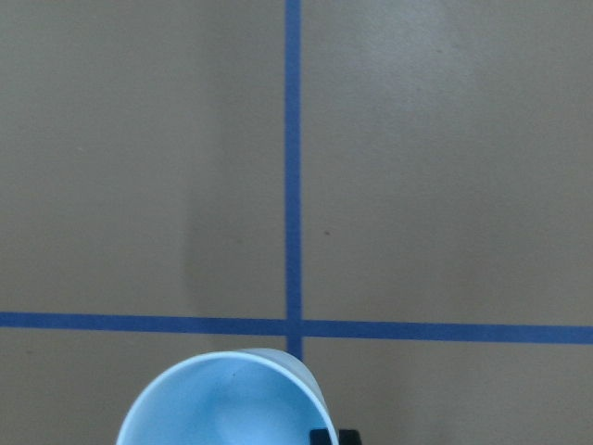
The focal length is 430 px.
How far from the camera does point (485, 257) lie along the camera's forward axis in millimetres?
247

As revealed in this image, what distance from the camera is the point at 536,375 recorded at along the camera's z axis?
239 millimetres

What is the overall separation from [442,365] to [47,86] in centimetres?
31.1

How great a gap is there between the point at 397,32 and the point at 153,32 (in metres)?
0.159

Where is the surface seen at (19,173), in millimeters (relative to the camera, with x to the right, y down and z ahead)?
(-188, -32, 289)

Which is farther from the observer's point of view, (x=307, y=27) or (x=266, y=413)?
(x=307, y=27)

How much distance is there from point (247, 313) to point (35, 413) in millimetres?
157

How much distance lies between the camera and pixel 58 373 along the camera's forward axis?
277 millimetres

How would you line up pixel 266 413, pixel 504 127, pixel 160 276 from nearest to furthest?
1. pixel 266 413
2. pixel 504 127
3. pixel 160 276

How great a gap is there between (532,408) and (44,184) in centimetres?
33.1

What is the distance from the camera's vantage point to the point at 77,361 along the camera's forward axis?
0.903 ft

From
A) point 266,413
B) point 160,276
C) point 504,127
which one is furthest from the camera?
point 160,276

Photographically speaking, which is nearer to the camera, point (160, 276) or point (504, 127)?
point (504, 127)

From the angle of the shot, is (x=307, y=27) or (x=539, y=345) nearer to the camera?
(x=539, y=345)

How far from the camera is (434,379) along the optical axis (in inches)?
9.69

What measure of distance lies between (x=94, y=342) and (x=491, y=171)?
0.879ft

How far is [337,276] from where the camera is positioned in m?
0.257

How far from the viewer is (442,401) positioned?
0.245 metres

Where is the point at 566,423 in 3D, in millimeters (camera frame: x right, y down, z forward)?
(150, 112, 236)

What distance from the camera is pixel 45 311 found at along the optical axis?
0.920 ft

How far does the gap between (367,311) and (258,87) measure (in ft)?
0.507

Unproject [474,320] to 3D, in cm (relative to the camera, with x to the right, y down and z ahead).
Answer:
(10.2, 5.7, 24.5)

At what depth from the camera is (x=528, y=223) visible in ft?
0.804
